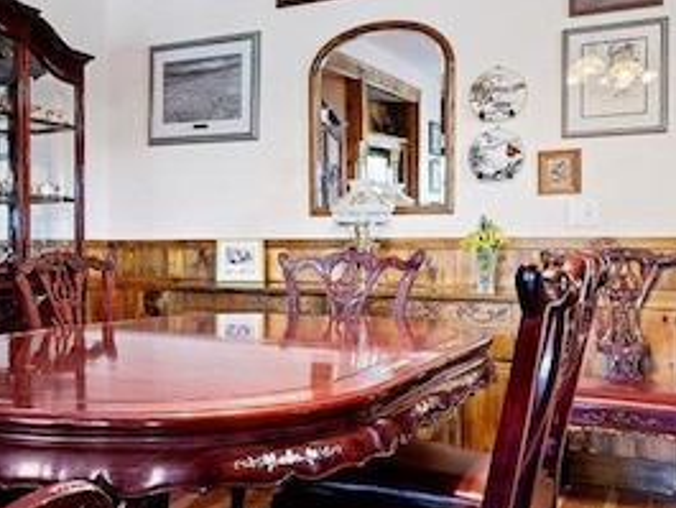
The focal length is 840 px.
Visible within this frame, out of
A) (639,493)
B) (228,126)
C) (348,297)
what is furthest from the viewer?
(228,126)

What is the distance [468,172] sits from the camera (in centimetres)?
380

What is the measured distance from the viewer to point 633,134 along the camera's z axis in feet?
11.7

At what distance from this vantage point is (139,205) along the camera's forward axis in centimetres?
436

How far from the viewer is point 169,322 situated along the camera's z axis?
2.43m

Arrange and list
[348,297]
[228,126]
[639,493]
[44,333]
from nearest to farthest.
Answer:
[44,333]
[348,297]
[639,493]
[228,126]

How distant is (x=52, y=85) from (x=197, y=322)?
1.72 meters

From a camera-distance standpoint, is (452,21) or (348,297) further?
(452,21)

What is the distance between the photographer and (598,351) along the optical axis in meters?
3.51

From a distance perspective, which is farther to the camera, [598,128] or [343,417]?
[598,128]

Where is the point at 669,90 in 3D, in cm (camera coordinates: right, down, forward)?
(121, -62, 352)

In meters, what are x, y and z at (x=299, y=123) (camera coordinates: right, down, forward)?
(-0.20, -0.62, 4.06)

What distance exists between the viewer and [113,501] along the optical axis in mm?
1067

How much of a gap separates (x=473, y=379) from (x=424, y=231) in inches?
78.5

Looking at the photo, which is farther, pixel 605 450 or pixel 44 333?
pixel 605 450

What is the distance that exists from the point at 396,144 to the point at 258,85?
2.45 ft

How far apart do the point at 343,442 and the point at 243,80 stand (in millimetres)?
3129

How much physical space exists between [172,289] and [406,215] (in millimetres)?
1114

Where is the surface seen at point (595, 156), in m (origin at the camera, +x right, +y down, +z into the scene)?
(0.98, -0.38, 3.62)

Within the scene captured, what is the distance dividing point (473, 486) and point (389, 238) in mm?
2126

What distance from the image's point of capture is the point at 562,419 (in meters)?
1.80

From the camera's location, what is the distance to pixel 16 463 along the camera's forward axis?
109cm

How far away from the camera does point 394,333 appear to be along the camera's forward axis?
223 cm
